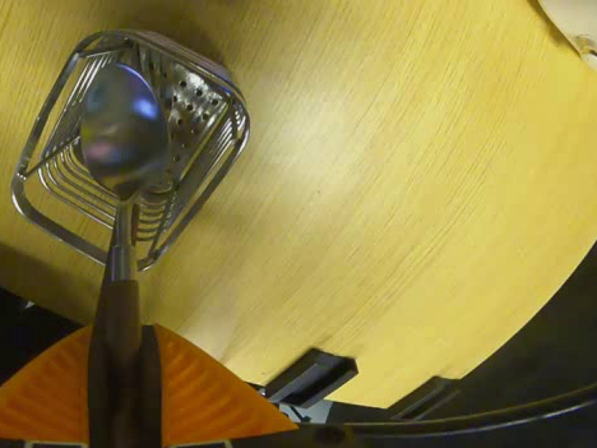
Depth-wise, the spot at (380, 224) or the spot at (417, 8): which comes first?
The spot at (417, 8).
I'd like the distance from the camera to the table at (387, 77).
0.238 m.
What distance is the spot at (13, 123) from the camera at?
0.213 m.
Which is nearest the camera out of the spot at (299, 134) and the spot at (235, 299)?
The spot at (299, 134).
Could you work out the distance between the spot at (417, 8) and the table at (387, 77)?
0.056 m.
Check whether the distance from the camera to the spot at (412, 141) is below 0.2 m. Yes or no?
No.
